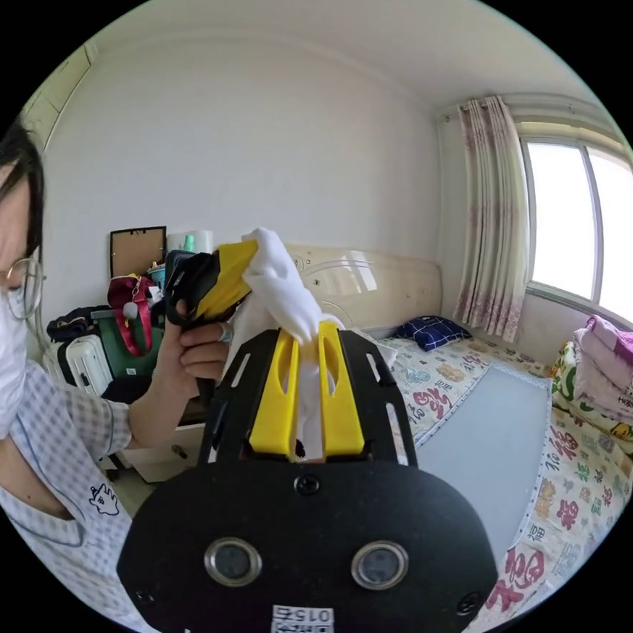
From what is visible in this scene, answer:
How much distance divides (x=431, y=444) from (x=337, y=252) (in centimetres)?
131.2

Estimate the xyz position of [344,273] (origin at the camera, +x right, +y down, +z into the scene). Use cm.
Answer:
(21.0, -31.8, 150.0)

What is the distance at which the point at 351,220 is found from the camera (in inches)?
59.42

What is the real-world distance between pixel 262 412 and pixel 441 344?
183.0 cm

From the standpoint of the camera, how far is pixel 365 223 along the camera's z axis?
1567 millimetres

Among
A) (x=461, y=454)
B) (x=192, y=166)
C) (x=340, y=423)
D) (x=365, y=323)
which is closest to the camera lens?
(x=340, y=423)

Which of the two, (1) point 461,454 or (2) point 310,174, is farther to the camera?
(2) point 310,174

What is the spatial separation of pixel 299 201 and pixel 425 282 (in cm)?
147.2

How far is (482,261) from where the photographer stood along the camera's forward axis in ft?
4.932

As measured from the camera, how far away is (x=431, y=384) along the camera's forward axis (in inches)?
40.88

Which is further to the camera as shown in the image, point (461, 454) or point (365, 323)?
point (365, 323)

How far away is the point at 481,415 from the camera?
73.9 centimetres

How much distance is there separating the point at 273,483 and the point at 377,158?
2.041m

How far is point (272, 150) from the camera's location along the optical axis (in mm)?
1129

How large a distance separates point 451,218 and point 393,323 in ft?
4.222

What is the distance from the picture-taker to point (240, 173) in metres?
1.105

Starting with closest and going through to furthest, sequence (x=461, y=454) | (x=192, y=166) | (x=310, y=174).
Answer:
(x=461, y=454) < (x=192, y=166) < (x=310, y=174)

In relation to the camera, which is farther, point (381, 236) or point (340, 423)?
point (381, 236)

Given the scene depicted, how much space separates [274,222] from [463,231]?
5.824 feet

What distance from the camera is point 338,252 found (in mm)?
1481

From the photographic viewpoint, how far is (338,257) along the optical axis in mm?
1475

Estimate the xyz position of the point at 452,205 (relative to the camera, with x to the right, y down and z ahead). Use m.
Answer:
(1.400, -1.154, 1.689)

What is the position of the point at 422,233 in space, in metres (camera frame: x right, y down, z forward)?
(1.075, -0.844, 1.849)
